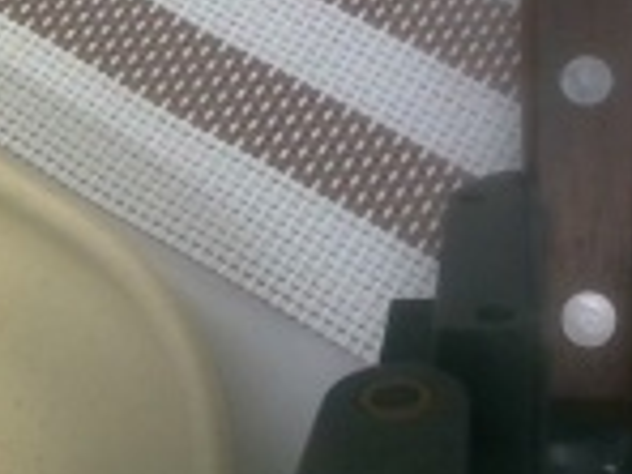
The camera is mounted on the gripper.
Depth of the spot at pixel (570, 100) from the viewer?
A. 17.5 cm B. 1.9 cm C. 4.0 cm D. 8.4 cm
D
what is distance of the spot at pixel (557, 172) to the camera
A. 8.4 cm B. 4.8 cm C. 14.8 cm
A
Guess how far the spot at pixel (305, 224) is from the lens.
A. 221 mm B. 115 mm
B
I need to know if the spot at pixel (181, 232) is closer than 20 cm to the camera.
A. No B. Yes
B
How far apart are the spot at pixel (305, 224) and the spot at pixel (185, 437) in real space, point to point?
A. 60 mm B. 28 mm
B
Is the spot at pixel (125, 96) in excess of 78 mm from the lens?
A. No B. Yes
B
